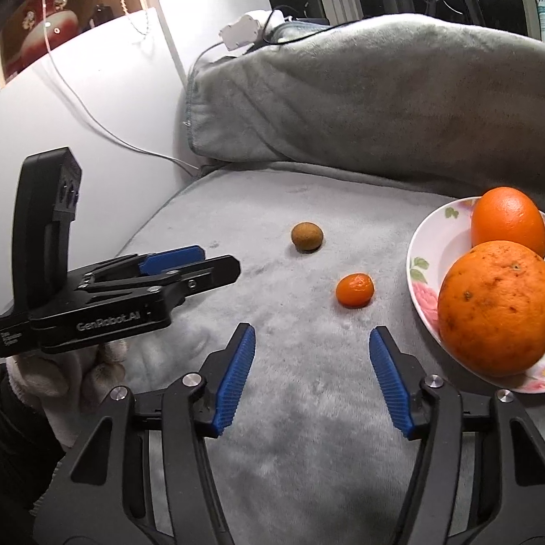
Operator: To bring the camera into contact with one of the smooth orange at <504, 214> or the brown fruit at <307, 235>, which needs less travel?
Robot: The smooth orange
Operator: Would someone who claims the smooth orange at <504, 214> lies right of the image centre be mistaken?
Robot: No
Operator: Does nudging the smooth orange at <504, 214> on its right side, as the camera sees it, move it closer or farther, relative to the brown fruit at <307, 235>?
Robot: Closer
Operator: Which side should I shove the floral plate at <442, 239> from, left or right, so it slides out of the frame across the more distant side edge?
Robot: Right
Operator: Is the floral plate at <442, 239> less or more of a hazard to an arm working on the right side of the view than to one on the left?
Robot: More
